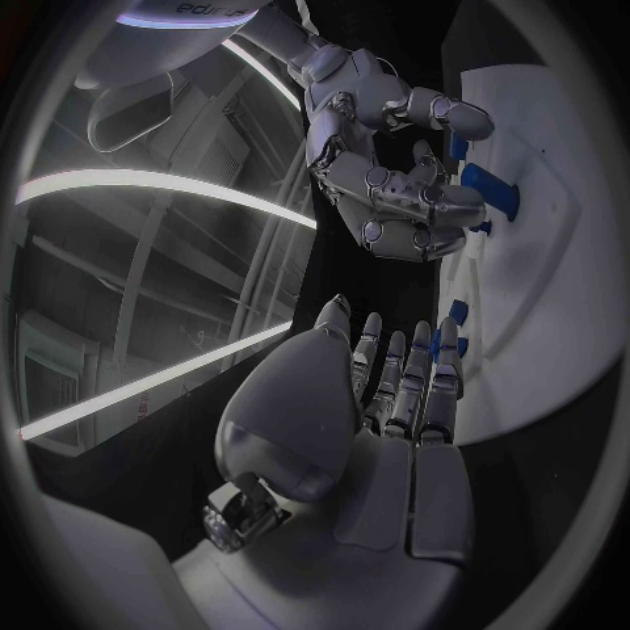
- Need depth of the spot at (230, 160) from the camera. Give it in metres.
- 1.850 m
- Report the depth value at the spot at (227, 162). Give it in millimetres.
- 1829 mm
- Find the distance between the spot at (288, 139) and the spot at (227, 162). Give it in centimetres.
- 121.1 cm
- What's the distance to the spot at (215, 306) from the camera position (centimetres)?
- 224.7 cm
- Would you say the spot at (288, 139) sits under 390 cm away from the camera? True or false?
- true
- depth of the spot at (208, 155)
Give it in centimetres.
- 158.3 cm
